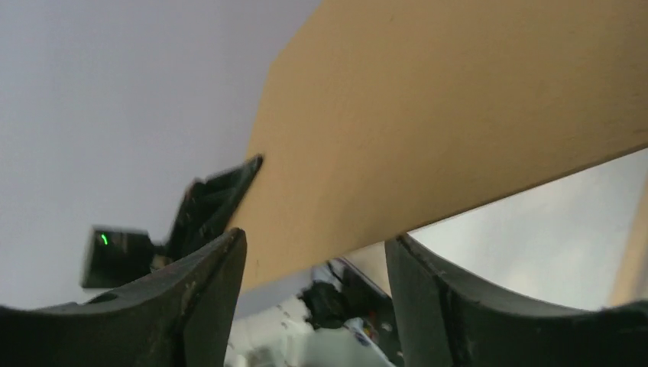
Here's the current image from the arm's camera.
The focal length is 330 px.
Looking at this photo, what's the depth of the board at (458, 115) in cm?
13.0

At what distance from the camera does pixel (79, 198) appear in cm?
68.5

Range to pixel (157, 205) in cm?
76.2

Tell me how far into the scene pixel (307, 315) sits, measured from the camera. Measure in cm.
62.0

